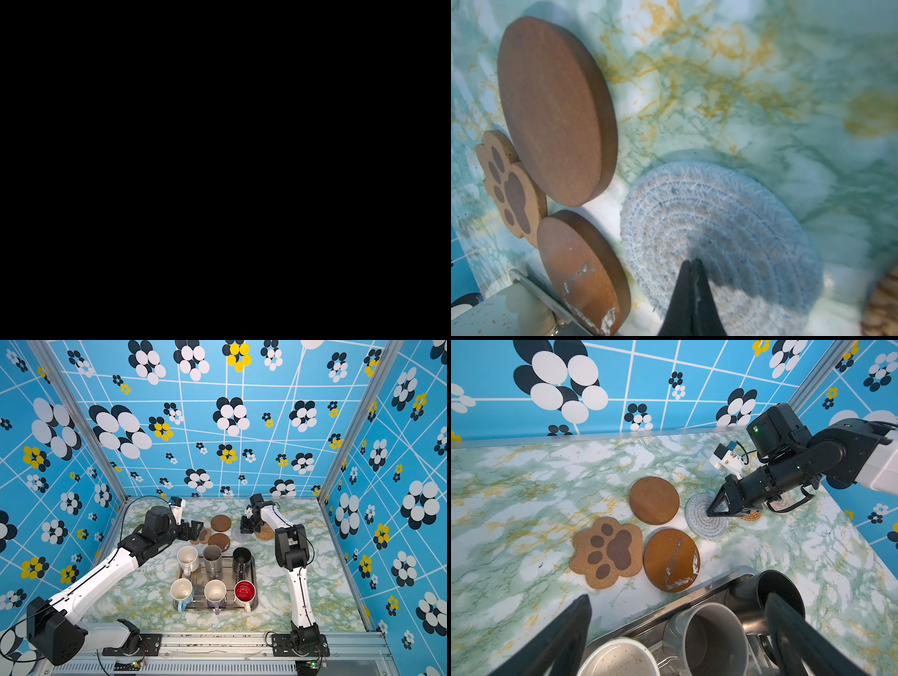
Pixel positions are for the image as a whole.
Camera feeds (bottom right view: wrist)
> How far sideways must you move the gripper to be aligned with the woven coaster near column 704, row 523?
Estimate: 6.7 cm to the right.
> how far till the fingertips are even with the woven coaster near column 704, row 523
About 28.6 cm, forward only.
